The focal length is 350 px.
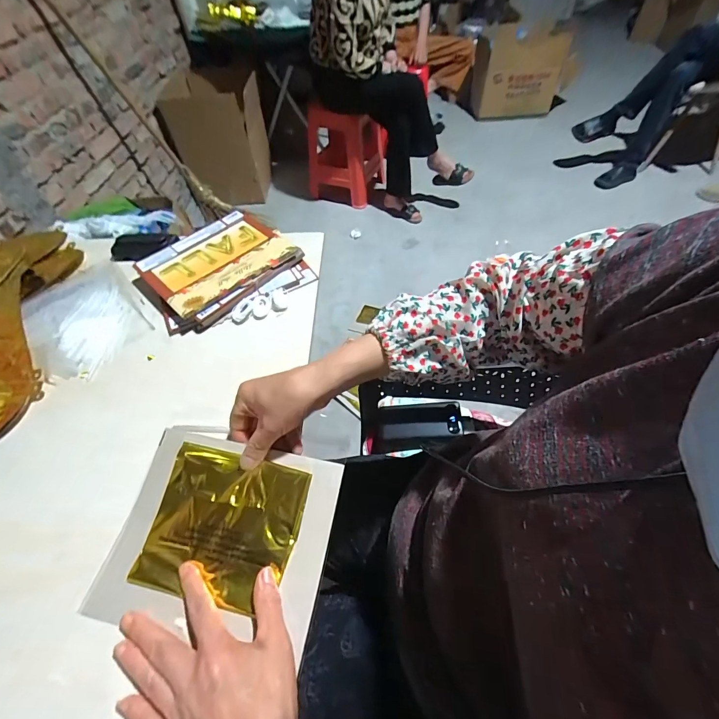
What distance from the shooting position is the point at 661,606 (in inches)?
6.84

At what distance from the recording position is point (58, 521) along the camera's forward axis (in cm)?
34.0

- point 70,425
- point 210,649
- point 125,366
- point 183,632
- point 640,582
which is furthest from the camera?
point 125,366

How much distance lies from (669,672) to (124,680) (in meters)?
0.35

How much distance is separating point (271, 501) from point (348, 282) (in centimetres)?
132.3

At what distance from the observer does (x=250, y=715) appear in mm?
222

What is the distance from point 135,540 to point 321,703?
1.001ft

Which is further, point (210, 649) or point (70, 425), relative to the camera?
point (70, 425)

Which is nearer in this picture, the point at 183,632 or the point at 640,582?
the point at 640,582

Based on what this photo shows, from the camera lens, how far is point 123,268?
0.55 m

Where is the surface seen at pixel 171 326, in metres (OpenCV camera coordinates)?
(-0.259, -0.046, 0.475)

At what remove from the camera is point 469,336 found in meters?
0.34

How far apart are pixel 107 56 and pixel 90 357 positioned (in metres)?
1.62

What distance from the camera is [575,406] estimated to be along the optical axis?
0.776 ft

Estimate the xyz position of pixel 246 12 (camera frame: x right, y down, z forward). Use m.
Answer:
(-0.537, -1.654, 1.628)

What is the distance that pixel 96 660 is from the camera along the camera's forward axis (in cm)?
27.8

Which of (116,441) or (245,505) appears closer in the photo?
(245,505)

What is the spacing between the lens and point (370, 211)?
192.3cm

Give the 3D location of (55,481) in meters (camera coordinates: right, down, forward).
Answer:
(-0.319, 0.128, 0.361)

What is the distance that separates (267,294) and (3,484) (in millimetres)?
356

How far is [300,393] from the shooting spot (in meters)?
0.32

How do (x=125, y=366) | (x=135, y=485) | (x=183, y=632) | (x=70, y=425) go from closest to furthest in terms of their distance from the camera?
1. (x=183, y=632)
2. (x=135, y=485)
3. (x=70, y=425)
4. (x=125, y=366)

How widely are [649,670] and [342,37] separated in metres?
1.69
